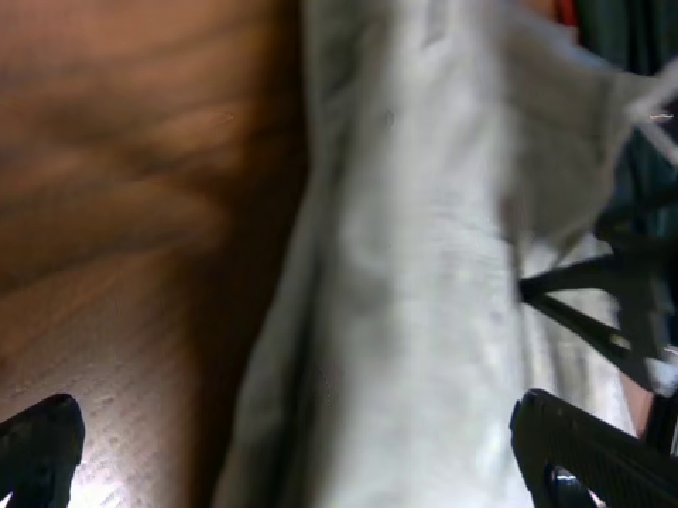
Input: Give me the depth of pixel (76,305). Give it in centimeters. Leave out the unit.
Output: 11.1
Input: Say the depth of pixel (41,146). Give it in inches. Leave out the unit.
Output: 4.2
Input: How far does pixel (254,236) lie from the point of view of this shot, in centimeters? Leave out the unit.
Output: 15.3
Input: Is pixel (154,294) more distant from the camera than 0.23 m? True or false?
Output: False.
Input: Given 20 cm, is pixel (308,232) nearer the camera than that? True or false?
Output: True.
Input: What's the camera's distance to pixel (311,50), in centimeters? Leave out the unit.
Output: 16.9
